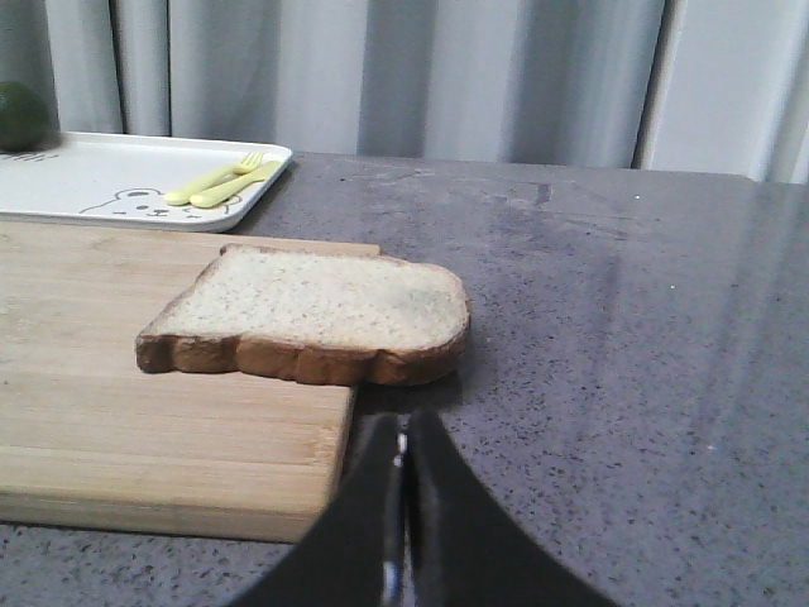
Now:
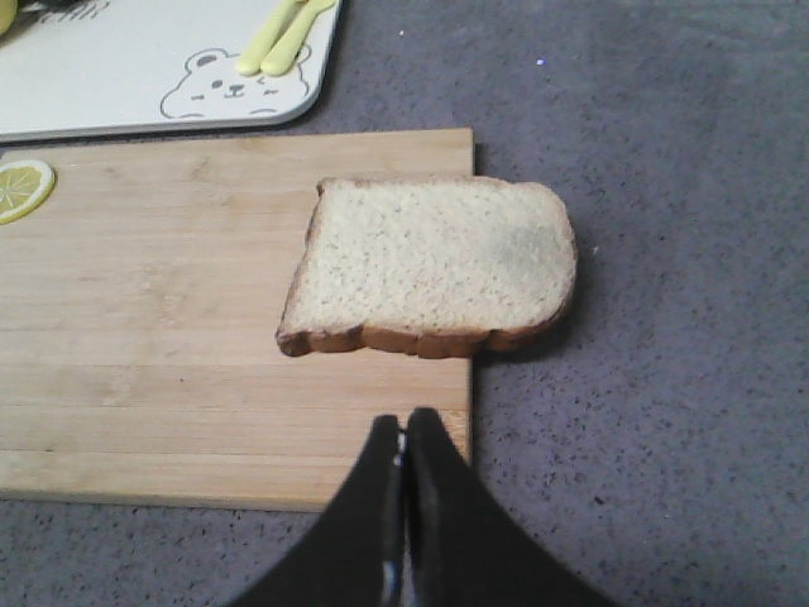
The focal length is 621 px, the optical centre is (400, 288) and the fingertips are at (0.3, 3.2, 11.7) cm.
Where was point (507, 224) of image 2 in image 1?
[405, 286]
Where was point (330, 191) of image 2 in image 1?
[233, 252]
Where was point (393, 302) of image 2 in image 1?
[278, 324]
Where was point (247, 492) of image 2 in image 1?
[45, 483]
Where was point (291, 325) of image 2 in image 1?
[157, 330]
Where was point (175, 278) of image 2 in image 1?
[37, 308]
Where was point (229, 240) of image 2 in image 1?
[112, 289]
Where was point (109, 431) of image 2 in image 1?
out of view
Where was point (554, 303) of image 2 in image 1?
[445, 337]
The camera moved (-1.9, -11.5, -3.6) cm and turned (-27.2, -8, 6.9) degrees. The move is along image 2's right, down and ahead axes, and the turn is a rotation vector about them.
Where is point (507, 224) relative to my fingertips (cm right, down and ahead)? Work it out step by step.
Match in image 1: (405, 286)
Lens distortion: small
Corrected for the turn = (405, 286) rotated by (27.2, 8, -6.9) degrees = (480, -42)
Disparity in y = -42 - 224 = -266 px
Pixels from centre = -42 - 288 = -330 px
Depth = (focal length * move down - pixels from centre * move ahead) / disparity = (621 * (-11.5) - (-330) * (-3.6)) / (-266) = (-7141.5 - 1188) / (-266) = -8329.5 / (-266) = 31.3 cm
Right of the camera = (x - centre x) * depth / focal length = (507 - 400) * 31.3 / 621 = 5.4 cm
Down from the camera = (y - centre y) * depth / focal length = (224 - 288) * 31.3 / 621 = -3.2 cm
From the fingertips = (right, down, depth) - fingertips = (5.4, -3.2, 31.3) - (0.3, 3.2, 11.7) = (5.1, -6.4, 19.6) cm
Would the fingertips close on that exact spot? no
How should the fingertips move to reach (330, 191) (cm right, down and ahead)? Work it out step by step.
Match in image 1: (233, 252)
Lens distortion: small
Corrected for the turn = (233, 252) rotated by (27.2, 8, -6.9) degrees = (284, -52)
Disparity in y = -52 - 191 = -243 px
Pixels from centre = -52 - 288 = -340 px
Depth = (focal length * move down - pixels from centre * move ahead) / disparity = (621 * (-11.5) - (-340) * (-3.6)) / (-243) = (-7141.5 - 1224) / (-243) = -8365.5 / (-243) = 34.4 cm
Right of the camera = (x - centre x) * depth / focal length = (330 - 400) * 34.4 / 621 = -3.9 cm
Down from the camera = (y - centre y) * depth / focal length = (191 - 288) * 34.4 / 621 = -5.4 cm
From the fingertips = (right, down, depth) - fingertips = (-3.9, -5.4, 34.4) - (0.3, 3.2, 11.7) = (-4.2, -8.6, 22.7) cm
Would the fingertips close on that exact spot? no
